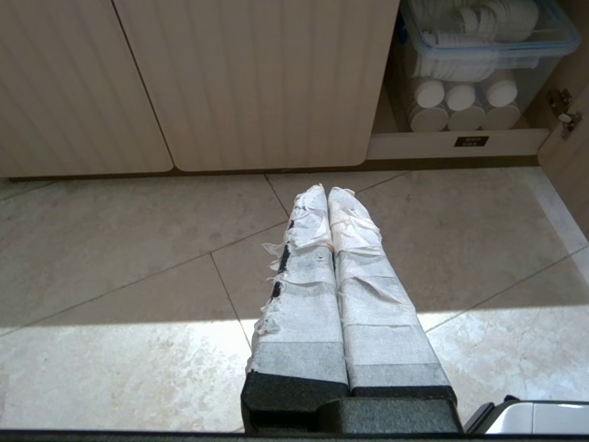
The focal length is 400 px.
How far does the camera sit from the spot at (323,116), in centimetres? Return JSON. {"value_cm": 78.0}
depth check: the spot at (445,248) vs the spot at (89,396), which is farther
Return JSON. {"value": "spot at (445,248)"}
What's the z-distance of the spot at (238,277) from the camera, in centimetres? Return JSON. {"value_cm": 81.0}
Quick one: depth of the spot at (463,255), in centimetres? Return JSON. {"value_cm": 83.6}
Guess how far the spot at (48,75) is from the lens. (Unit: centimetres) Return JSON. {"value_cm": 67.3}
